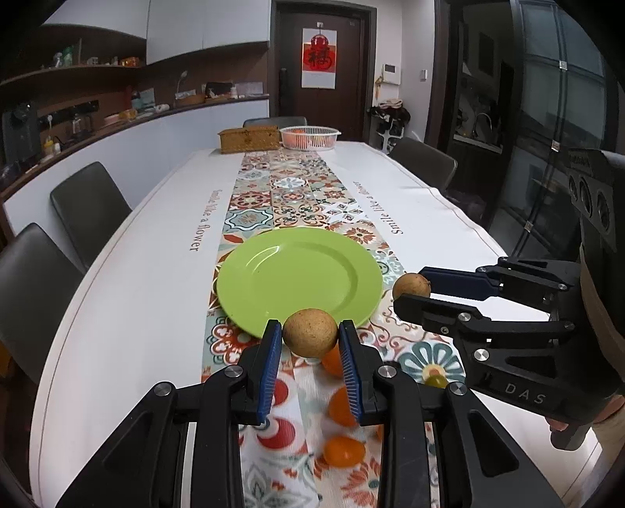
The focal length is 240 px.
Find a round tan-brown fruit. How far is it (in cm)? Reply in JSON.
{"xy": [309, 330], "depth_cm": 11.3}
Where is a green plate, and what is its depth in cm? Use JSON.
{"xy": [283, 272], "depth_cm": 33.5}
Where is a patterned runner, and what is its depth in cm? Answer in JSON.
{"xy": [283, 187], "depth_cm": 58.8}
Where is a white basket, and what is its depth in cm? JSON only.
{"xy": [309, 138], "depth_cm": 86.9}
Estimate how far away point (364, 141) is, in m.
2.096
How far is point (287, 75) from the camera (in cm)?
172.7
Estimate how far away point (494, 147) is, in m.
1.782
